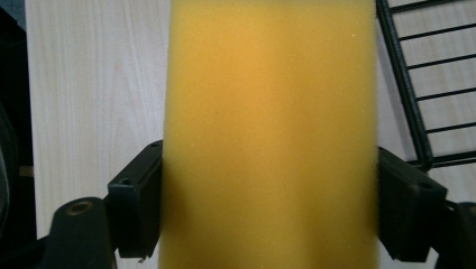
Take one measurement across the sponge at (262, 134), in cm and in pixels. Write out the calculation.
True size ~ 6.1 cm
Endpoints: (164, 134), (375, 134)
Size in the image = 375 - 164 = 211 px
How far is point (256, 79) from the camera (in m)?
0.065
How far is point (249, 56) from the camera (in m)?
0.066
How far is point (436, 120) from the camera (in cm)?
16.0
